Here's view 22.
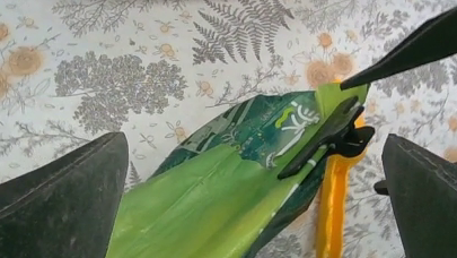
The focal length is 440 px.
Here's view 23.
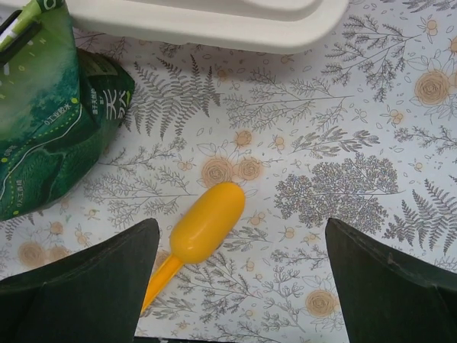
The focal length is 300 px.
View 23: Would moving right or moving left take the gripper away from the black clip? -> Right
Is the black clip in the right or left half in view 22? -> Right
